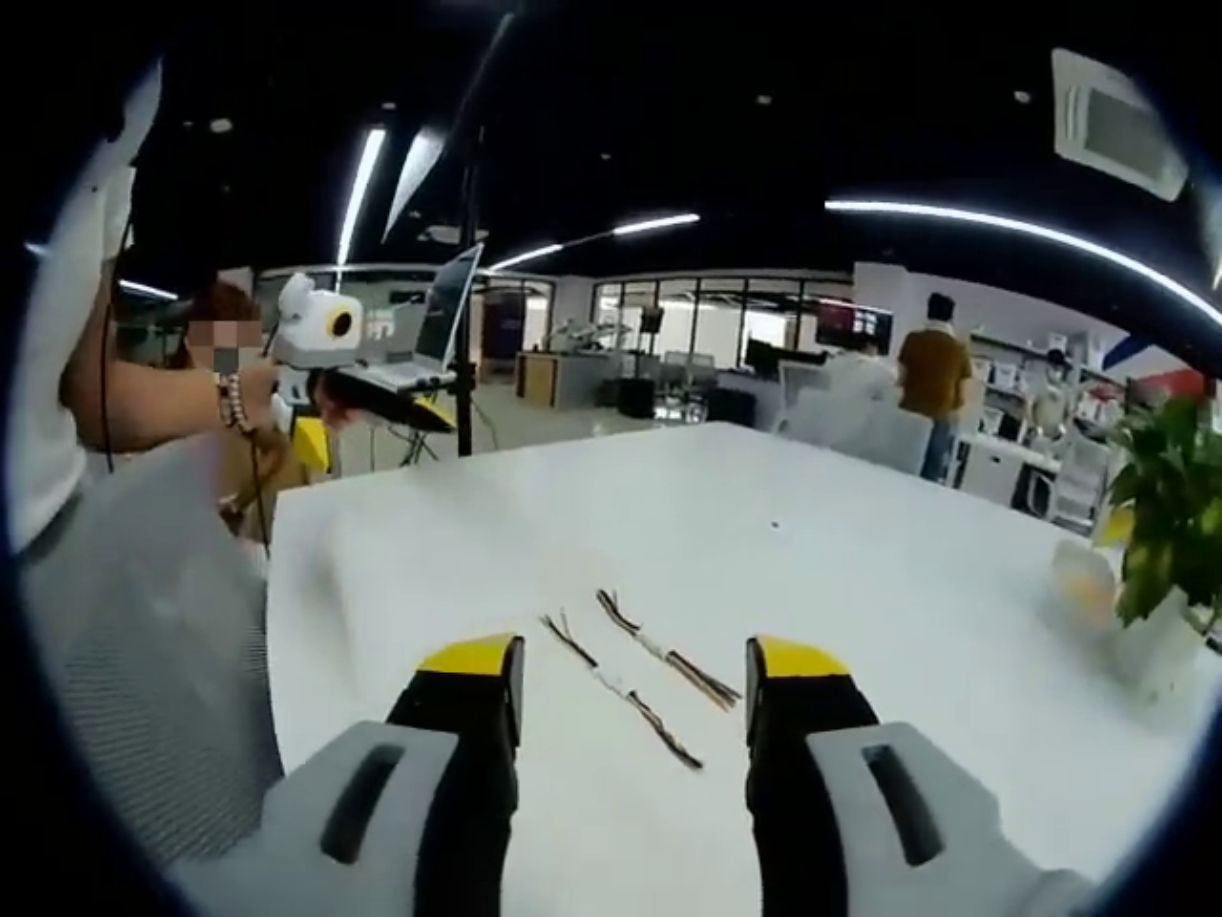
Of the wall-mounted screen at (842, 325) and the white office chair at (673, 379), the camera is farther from the white office chair.
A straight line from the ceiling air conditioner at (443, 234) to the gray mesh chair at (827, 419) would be 230.3 inches long.
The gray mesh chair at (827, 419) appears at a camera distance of 43.1 inches.
